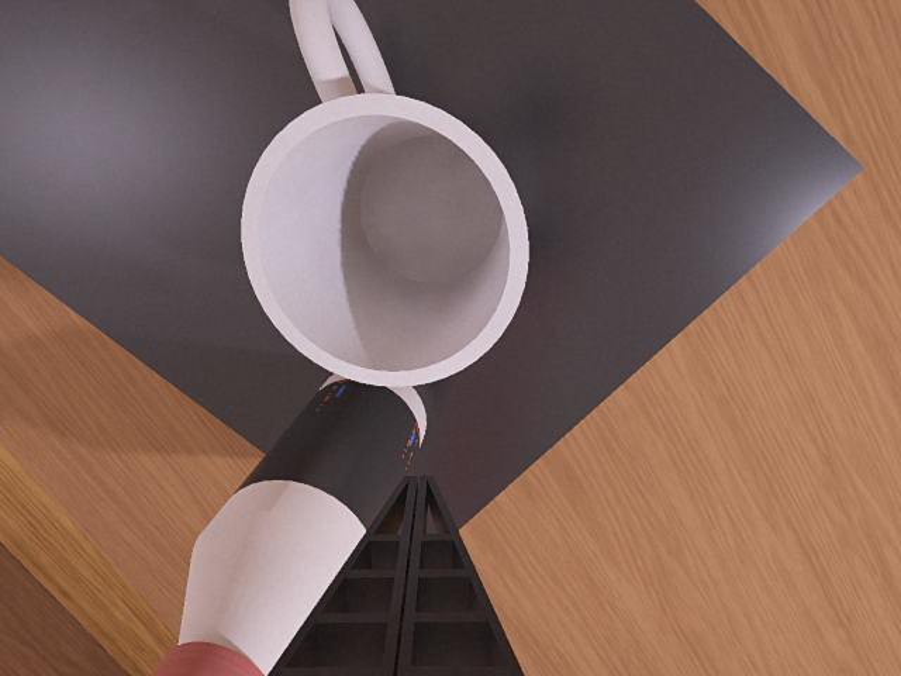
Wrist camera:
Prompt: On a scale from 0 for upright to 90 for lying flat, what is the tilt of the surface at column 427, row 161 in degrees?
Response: 90 deg

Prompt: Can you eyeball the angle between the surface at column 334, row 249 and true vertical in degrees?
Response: 5 deg

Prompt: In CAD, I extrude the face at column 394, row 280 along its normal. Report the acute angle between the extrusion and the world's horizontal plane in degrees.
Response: 6 deg

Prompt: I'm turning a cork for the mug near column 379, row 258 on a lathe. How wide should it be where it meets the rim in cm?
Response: 7.1 cm

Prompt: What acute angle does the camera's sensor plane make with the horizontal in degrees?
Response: 23 deg

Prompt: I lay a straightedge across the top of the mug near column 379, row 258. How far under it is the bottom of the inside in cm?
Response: 7.5 cm

